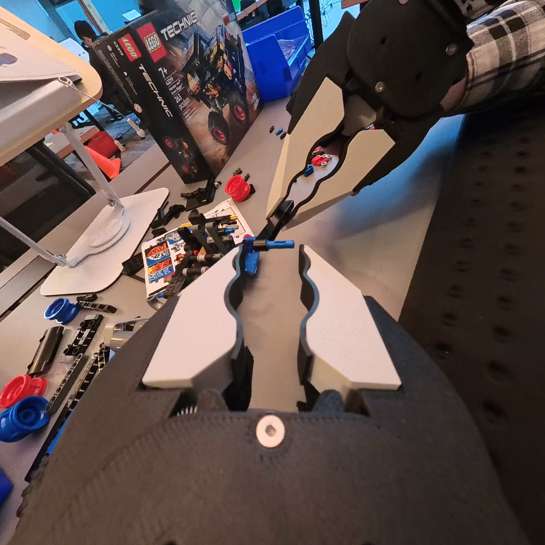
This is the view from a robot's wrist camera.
Query: which one closer to camera, the point at (238, 277) or the point at (229, 216)?
Result: The point at (238, 277).
Query: which one closer to camera, the point at (224, 344) or the point at (370, 46)?
Result: The point at (224, 344).
Query: which one closer to camera, the point at (403, 46) or the point at (338, 11)?
Result: The point at (403, 46).
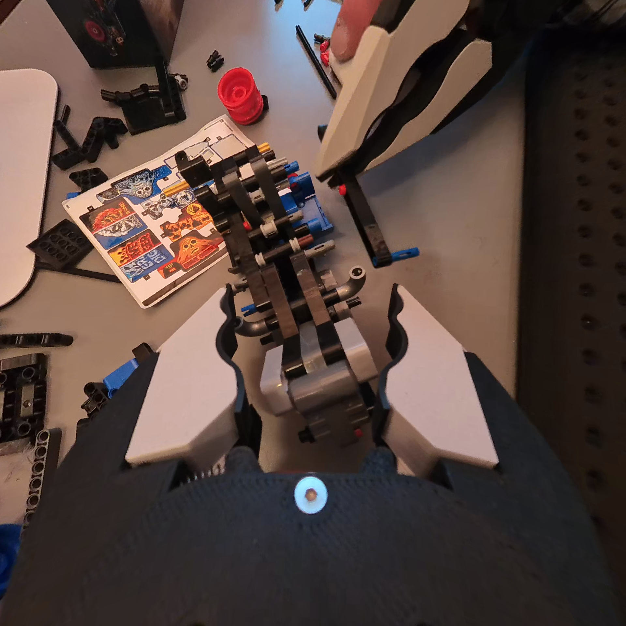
Query: which one closer to camera, the point at (279, 602) or the point at (499, 198)?
Result: The point at (279, 602).
Query: which one closer to camera, the point at (198, 263) or the point at (403, 257)?
Result: The point at (403, 257).
Query: which one closer to camera, the point at (75, 374) or the point at (363, 390)?
Result: The point at (363, 390).
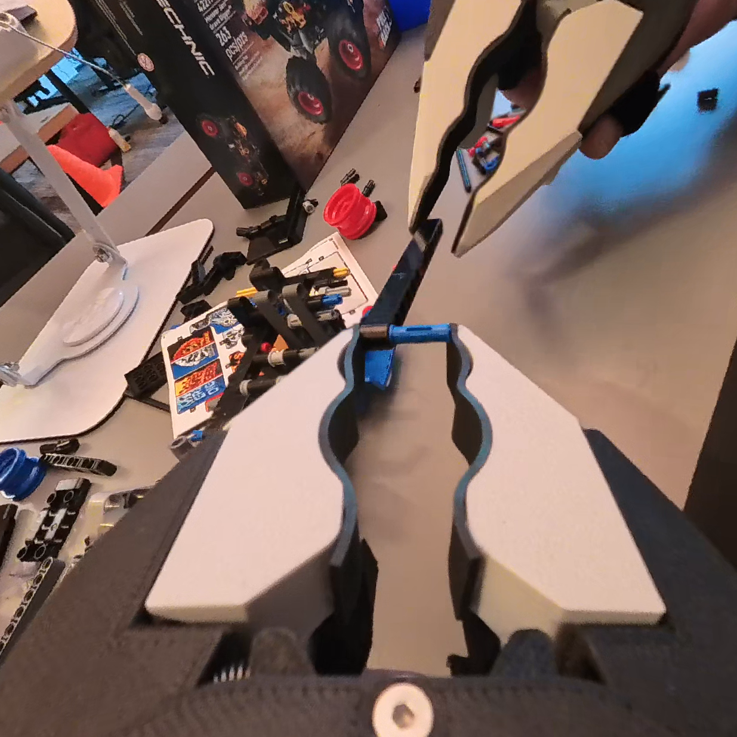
Query: which one closer to camera, the point at (369, 382) or the point at (374, 31)?
Result: The point at (369, 382).
Query: which one closer to camera, the point at (25, 458) or the point at (716, 355)?
Result: The point at (716, 355).
Query: which one closer to camera, the point at (610, 470) or the point at (699, 85)?
Result: The point at (610, 470).
